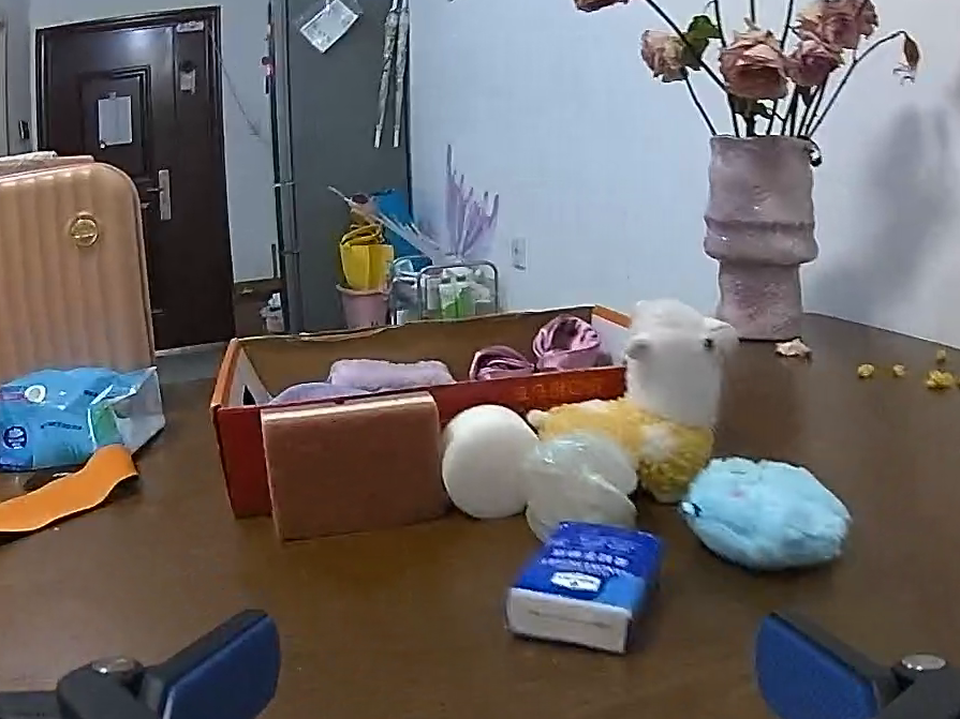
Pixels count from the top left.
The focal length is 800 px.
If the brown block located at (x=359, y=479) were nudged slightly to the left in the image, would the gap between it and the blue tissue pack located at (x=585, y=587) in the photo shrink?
no
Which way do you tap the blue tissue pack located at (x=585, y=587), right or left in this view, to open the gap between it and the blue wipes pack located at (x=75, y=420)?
right
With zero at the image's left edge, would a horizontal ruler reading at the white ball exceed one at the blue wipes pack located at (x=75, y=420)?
yes
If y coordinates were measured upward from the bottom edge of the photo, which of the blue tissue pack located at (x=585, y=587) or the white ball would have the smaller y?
the blue tissue pack
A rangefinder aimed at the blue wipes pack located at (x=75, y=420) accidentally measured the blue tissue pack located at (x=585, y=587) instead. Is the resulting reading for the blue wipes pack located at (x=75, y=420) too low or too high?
too low
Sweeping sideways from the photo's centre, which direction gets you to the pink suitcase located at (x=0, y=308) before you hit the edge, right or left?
left
